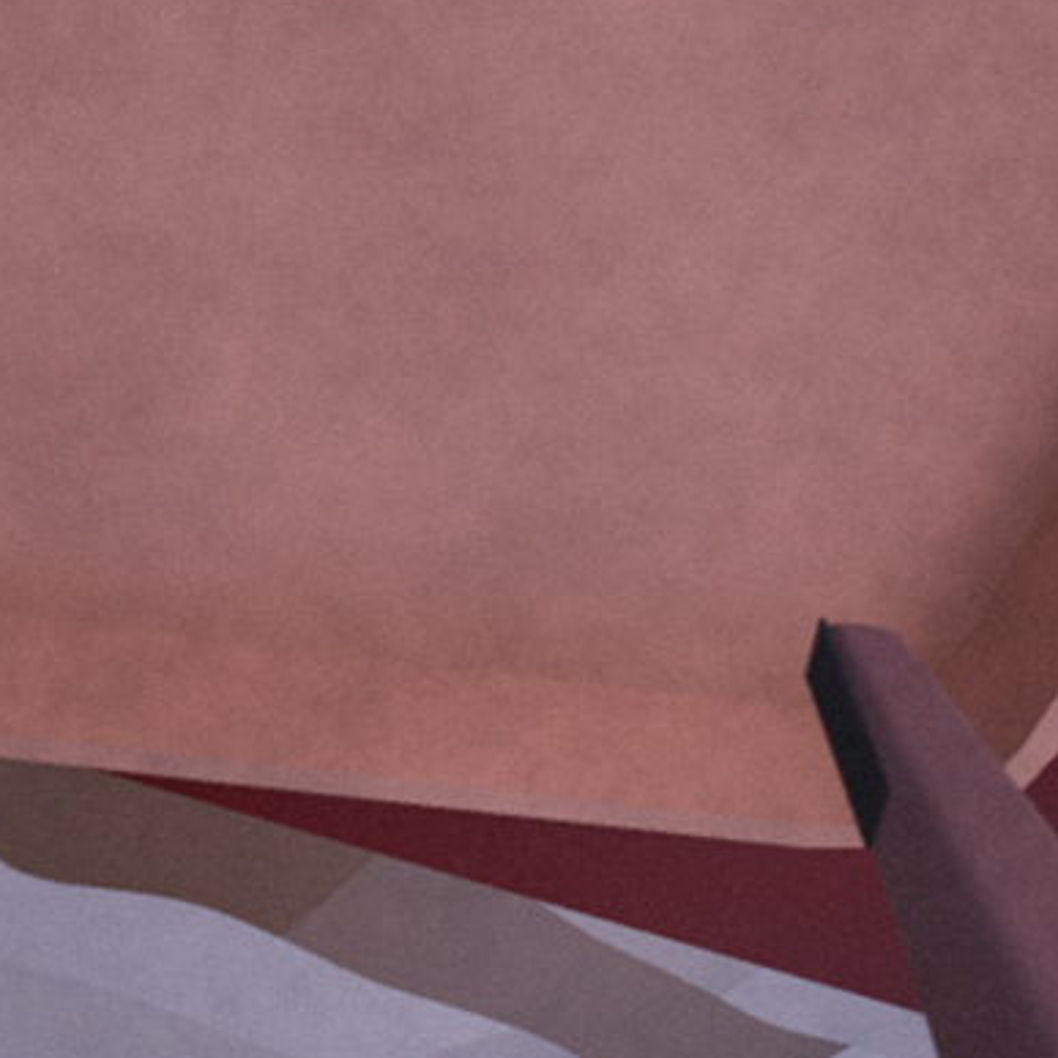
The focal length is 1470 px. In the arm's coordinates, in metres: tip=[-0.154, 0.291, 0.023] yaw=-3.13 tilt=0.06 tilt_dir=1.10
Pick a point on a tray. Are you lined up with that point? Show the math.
Tray: at (359, 277)
Going straight down, the gripper lands at: (366, 170)
Gap right in the image ~ 0.000 m
Gap up in the image ~ -0.019 m
Image right, in the arm's axes = (cos(yaw), sin(yaw)) = (cos(-3.13), sin(-3.13)) = (-1.000, -0.012)
Image up, in the arm's axes = (-sin(yaw), cos(yaw)) = (0.012, -1.000)
Move = gap right * image right + gap up * image up = 0.000 * (-1.000, -0.012) + (-0.019) * (0.012, -1.000) = (0.000, 0.019) m
Goal = tip + move = (-0.154, 0.291) + (0.000, 0.019) = (-0.154, 0.310) m
Distance to move = sqrt(0.000**2 + 0.019**2) = 0.019 m
Lined up (within 0.02 m)? 0.019 < 0.02, so yes
